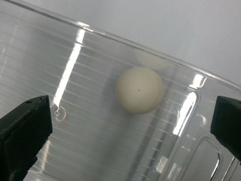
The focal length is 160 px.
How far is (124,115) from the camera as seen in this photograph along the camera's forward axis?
0.175 meters

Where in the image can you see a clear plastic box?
[14,56]

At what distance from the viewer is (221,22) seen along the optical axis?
15.9 centimetres

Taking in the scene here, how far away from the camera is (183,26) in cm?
16.2

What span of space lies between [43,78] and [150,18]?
129mm

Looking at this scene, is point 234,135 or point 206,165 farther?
point 206,165

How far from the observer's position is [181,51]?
165 mm

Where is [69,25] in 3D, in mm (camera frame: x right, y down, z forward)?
(-53, -68, 169)

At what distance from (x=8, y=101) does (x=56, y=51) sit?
0.082 metres

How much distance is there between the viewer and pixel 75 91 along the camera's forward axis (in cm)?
17.6

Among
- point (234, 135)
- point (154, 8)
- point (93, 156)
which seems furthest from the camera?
point (93, 156)

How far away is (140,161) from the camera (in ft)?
0.591

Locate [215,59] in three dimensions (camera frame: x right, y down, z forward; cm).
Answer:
(9.4, -3.0, 16.4)

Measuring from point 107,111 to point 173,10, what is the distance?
0.399ft

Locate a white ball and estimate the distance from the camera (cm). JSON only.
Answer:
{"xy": [140, 90], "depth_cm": 13.3}

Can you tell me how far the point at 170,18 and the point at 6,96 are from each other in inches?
7.74

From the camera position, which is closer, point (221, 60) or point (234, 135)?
point (234, 135)

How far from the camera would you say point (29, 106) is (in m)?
0.070

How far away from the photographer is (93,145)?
0.181 m
